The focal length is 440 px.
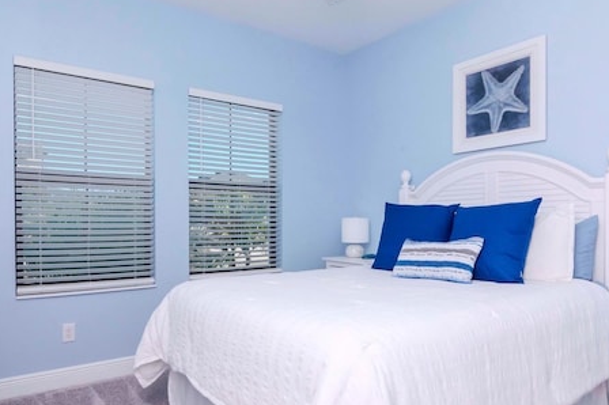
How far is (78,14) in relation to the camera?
2820 mm

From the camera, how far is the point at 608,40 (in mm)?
2480

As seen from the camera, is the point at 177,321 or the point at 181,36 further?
the point at 181,36

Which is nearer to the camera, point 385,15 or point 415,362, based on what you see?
point 415,362

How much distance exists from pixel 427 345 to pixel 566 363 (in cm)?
83

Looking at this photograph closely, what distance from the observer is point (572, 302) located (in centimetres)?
188

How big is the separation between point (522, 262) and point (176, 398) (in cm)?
189

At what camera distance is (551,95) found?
271cm

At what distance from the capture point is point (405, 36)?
142 inches

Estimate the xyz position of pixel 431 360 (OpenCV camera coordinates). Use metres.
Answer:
(0.36, 0.46, 1.24)

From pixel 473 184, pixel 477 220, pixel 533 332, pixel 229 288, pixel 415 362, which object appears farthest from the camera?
pixel 473 184

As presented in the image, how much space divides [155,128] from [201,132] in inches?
14.0

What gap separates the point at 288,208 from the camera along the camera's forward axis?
373 cm

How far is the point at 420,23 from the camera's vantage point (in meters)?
3.49

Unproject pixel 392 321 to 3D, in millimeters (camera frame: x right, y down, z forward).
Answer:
(268, 366, 1328)

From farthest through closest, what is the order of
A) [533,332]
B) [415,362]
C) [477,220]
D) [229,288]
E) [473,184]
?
[473,184] → [477,220] → [229,288] → [533,332] → [415,362]

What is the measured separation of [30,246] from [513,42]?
3273 millimetres

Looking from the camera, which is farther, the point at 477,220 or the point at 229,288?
the point at 477,220

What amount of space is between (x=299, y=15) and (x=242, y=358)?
2740 millimetres

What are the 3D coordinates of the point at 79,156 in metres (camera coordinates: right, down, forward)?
(-1.44, -0.29, 2.79)

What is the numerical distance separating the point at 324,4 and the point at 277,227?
173cm

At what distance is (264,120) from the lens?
144 inches

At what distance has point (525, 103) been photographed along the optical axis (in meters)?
2.82
